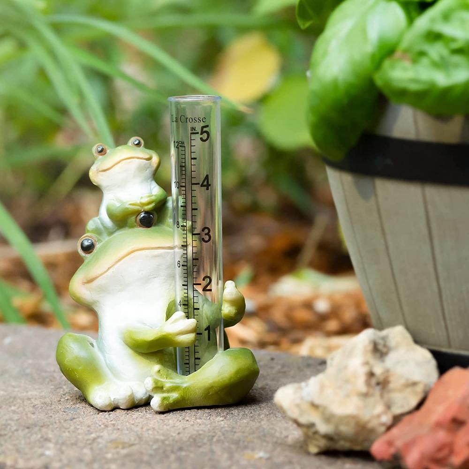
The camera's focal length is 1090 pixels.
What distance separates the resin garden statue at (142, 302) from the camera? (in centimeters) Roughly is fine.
55 centimeters

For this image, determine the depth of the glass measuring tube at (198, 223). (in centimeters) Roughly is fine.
55 centimeters

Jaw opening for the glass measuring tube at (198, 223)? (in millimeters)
24 millimeters

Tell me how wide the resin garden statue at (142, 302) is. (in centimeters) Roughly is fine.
9 centimeters

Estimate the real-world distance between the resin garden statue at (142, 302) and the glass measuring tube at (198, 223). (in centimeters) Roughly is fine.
5 centimeters

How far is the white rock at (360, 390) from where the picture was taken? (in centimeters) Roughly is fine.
48 centimeters

